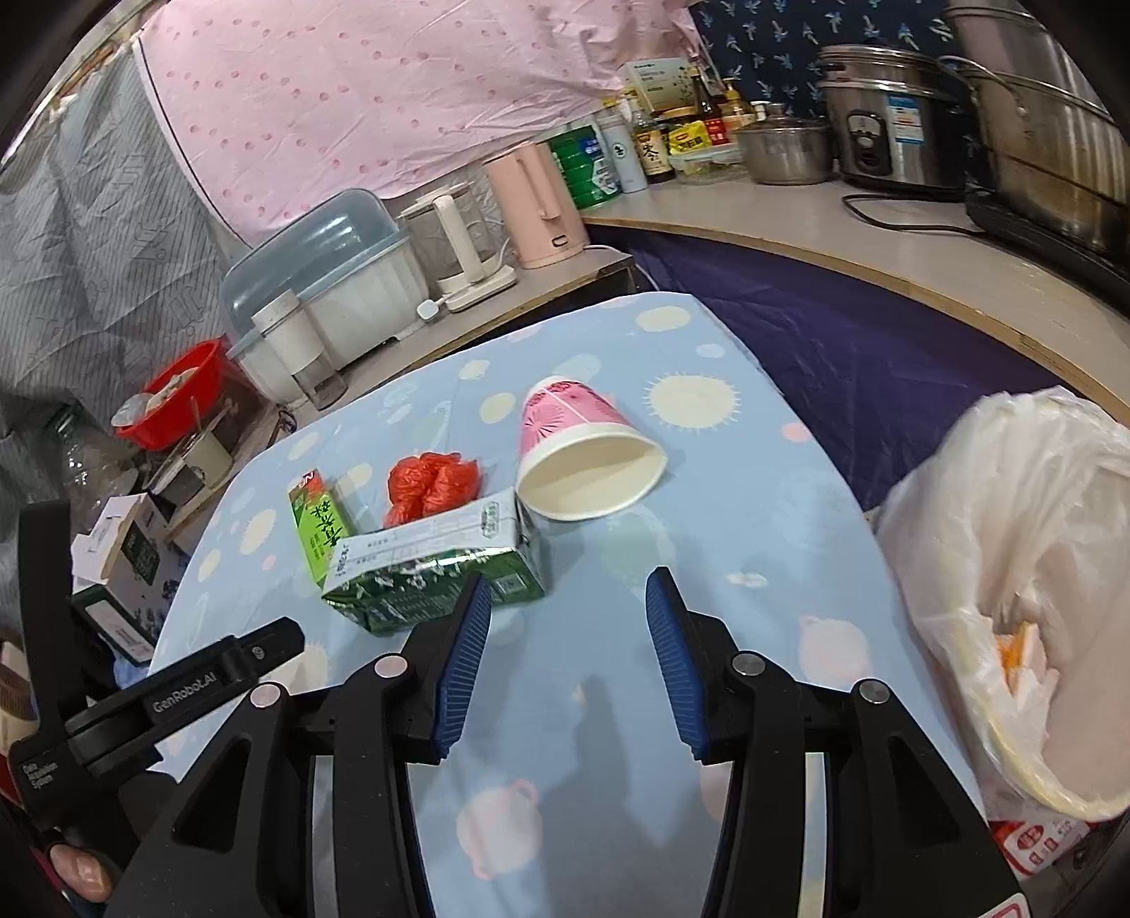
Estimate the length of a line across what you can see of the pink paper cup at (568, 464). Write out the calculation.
True span ≈ 7.2 cm
Edges: (531, 509), (615, 410)
Span in pixels = √((615 - 531)² + (509 - 410)²) = 130 px
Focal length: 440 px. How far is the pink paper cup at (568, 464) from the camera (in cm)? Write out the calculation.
Depth = focal length · true span / span in pixels = 440 · 7.2 / 130 = 24.4 cm
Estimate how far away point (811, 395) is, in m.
0.575
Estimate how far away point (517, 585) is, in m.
0.214
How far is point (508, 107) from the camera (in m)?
0.720
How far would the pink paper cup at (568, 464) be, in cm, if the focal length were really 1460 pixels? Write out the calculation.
Depth = focal length · true span / span in pixels = 1460 · 7.2 / 130 = 80.9 cm
